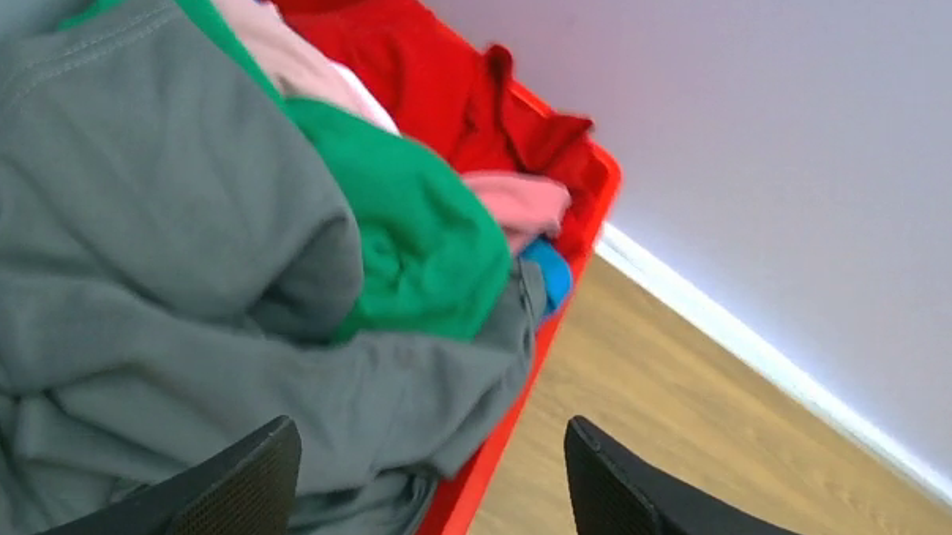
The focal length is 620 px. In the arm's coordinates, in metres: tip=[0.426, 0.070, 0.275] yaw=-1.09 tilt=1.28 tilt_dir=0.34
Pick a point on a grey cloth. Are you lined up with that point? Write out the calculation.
Grey cloth: at (153, 256)
Going straight down, the gripper lands at: (257, 527)
Gap right in the picture ~ -0.072 m
Gap up in the picture ~ 0.080 m
Picture right, in the arm's axes = (cos(yaw), sin(yaw)) = (cos(-1.09), sin(-1.09)) = (0.462, -0.887)
Picture up, in the arm's axes = (-sin(yaw), cos(yaw)) = (0.887, 0.462)
Move = gap right * picture right + gap up * picture up = -0.072 * (0.462, -0.887) + 0.080 * (0.887, 0.462) = (0.038, 0.101) m
New position = tip + move = (0.426, 0.070) + (0.038, 0.101) = (0.464, 0.171) m
Length of the move = sqrt(0.038**2 + 0.101**2) = 0.108 m
Lined up (within 0.02 m)? 0.108 >= 0.02, so no
